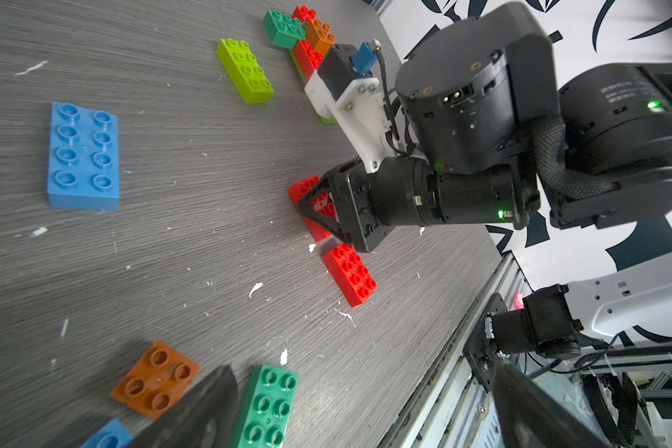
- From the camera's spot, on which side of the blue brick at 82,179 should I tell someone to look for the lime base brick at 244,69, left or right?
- right
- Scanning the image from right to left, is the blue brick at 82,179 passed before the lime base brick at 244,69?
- no
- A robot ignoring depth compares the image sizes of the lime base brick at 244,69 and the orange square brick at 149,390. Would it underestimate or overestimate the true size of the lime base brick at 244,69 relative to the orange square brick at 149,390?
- underestimate
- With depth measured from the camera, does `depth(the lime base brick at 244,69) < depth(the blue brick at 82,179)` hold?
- no
